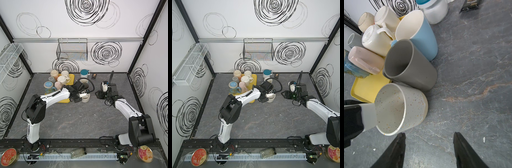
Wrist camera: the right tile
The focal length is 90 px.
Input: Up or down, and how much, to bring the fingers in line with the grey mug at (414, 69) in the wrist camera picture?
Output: I'd say 29 millimetres up.
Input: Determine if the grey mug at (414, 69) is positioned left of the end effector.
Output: yes
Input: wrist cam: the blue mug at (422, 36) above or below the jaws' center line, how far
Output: 81 millimetres up relative to the gripper axis.
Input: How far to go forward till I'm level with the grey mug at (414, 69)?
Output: The grey mug at (414, 69): 109 millimetres.
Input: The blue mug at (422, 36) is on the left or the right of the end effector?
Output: Going by the photo, left.
